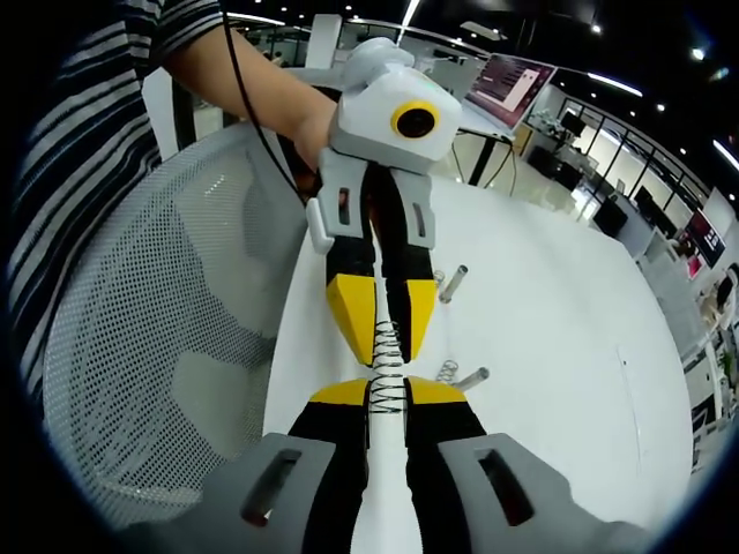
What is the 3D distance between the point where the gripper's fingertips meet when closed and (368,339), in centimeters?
3.0

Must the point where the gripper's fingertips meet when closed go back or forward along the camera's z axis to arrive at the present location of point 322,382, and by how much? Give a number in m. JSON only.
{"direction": "forward", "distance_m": 0.082}

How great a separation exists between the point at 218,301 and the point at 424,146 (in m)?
0.220

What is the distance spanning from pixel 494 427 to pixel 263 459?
241 millimetres

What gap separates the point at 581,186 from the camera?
359.4 centimetres

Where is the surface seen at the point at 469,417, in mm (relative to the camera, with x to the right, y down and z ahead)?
(30, 49, 69)

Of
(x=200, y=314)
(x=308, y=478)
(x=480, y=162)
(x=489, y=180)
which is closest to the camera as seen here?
(x=308, y=478)

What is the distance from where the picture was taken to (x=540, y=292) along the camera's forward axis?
347 millimetres

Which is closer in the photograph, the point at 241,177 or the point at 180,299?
the point at 180,299

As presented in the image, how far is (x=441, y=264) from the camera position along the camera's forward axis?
34.3cm

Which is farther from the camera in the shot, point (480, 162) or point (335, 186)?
point (480, 162)

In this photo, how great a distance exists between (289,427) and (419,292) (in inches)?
6.43

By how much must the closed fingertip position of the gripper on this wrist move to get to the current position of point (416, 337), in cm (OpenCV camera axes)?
(1.6, -2.6, 0.6)

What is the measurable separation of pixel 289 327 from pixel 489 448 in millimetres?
227

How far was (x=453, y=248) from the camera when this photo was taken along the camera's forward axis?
37.3 cm

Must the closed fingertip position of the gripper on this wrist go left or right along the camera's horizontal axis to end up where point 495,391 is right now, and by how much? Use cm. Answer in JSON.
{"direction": "right", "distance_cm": 12.4}

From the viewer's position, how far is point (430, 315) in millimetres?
139

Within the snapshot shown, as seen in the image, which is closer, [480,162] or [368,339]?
[368,339]

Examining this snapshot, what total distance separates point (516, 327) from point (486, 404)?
0.124 m

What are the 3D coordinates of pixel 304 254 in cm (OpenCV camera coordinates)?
(-9.8, -2.5, 31.0)

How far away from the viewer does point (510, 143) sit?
47.2cm

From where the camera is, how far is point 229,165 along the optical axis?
0.665 feet

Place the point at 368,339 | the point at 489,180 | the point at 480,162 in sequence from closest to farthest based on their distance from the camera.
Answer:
1. the point at 368,339
2. the point at 480,162
3. the point at 489,180

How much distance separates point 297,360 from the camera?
0.217 meters

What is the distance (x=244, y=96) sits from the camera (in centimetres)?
16.9

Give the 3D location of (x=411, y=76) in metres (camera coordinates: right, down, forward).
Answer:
(0.018, -0.109, 0.103)

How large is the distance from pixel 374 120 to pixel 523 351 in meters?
0.303
